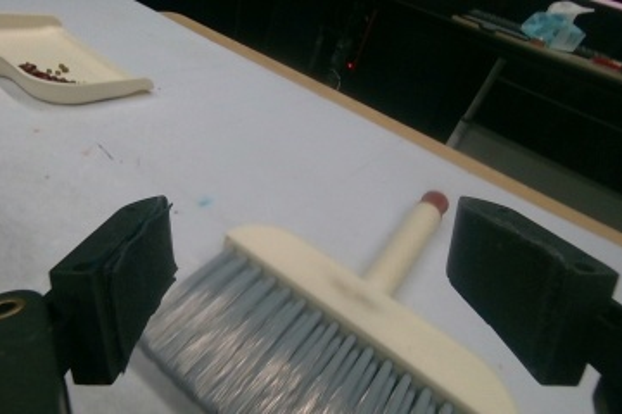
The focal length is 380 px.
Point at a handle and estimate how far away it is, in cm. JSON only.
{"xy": [384, 276], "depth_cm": 21.6}
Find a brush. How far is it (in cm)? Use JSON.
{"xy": [280, 335], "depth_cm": 17.3}
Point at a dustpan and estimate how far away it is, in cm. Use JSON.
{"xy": [16, 40], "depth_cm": 38.5}
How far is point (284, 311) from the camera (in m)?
0.183
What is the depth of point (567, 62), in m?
0.876
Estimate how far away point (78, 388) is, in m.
0.150
